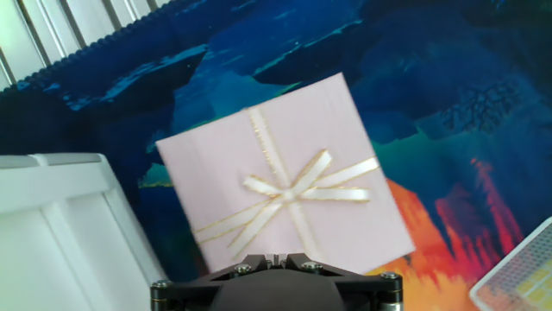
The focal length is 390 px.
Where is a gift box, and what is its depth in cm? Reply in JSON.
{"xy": [277, 174], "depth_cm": 28.3}
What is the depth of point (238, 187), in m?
0.283
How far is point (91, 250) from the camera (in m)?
0.295
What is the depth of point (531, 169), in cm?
36.9
